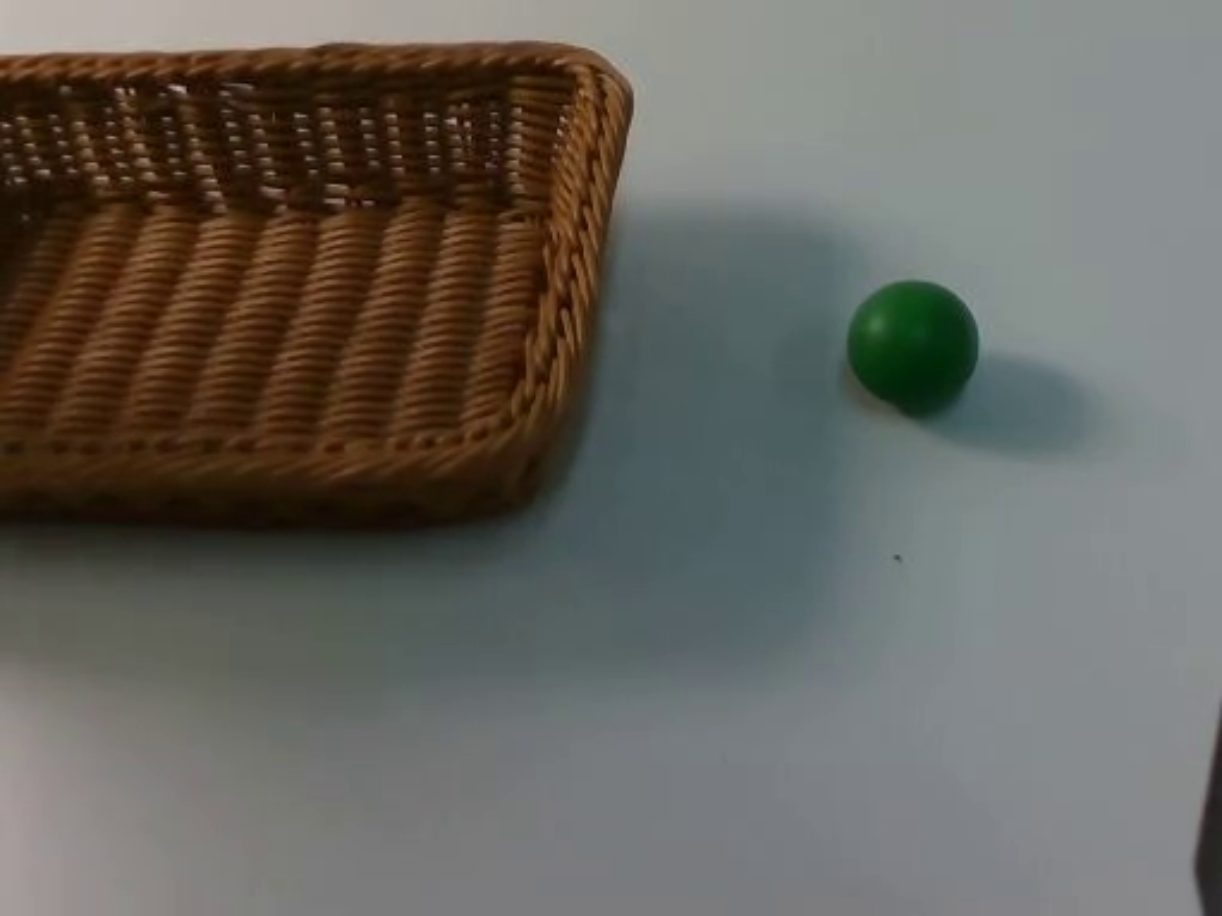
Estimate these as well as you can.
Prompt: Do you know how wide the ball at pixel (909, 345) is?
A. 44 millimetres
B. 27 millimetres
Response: A

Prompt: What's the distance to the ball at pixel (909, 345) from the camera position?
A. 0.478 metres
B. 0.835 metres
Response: A

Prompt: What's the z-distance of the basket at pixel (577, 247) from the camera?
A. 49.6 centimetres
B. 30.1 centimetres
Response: A

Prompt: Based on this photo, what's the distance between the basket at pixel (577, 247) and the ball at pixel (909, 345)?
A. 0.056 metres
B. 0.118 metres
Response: B

